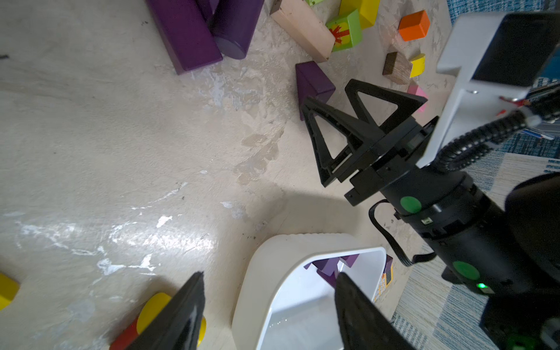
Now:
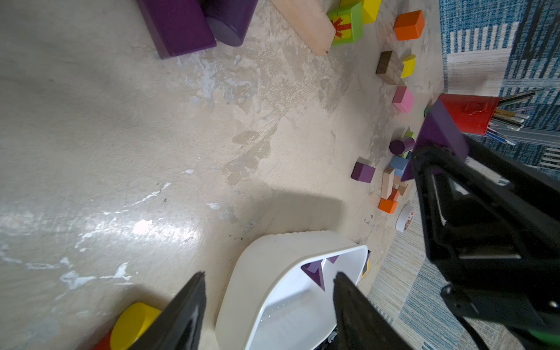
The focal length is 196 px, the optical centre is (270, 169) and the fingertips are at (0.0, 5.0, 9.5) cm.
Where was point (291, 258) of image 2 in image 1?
[299, 255]
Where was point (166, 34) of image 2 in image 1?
[180, 54]
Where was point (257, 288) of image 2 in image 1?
[267, 286]
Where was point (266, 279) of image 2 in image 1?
[275, 276]
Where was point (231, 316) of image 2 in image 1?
[244, 314]
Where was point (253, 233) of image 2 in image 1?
[266, 233]
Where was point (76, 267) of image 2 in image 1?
[110, 256]
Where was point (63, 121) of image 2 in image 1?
[101, 129]
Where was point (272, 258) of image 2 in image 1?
[283, 255]
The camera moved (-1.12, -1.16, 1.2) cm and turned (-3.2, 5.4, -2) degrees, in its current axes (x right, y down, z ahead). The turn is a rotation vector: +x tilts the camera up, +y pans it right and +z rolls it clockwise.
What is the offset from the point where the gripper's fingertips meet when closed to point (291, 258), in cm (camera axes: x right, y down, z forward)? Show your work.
Match in image 1: (299, 255)
Lens distortion: small
With the camera's turn undone = (299, 255) rotated by (3.2, -5.4, 2) degrees = (277, 242)
Parallax in y = 242 − 258 = -16 px
Pixels from centre = 242 − 169 = 73 px
Depth = (focal length × move down − pixels from centre × move ahead) ÷ parallax = (196 × (-1.16) − 73 × 1.2) ÷ (-16) = (-227.36 − 87.6) ÷ (-16) = -314.96 ÷ (-16) = 19.7 cm
Right of the camera ≈ 2.1 cm
Down from the camera ≈ 8.3 cm
Offset = (right, down, depth) − fingertips = (2.1, 8.3, 19.7) − (0.0, 5.0, 9.5) = (2.1, 3.3, 10.2) cm
Between the fingers? no
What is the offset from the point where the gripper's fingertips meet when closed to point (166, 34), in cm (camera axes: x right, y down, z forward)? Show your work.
Match in image 1: (180, 54)
Lens distortion: small
With the camera's turn undone = (180, 54) rotated by (3.2, -5.4, 2) degrees = (157, 29)
Parallax in x = 157 − 166 = -9 px, too small to triangulate
Estimated depth ≈ 10.6 cm
Right of the camera ≈ -5.6 cm
Down from the camera ≈ -6.8 cm
Offset = (right, down, depth) − fingertips = (-5.6, -6.8, 10.6) − (0.0, 5.0, 9.5) = (-5.6, -11.8, 1.1) cm
Between the fingers? no
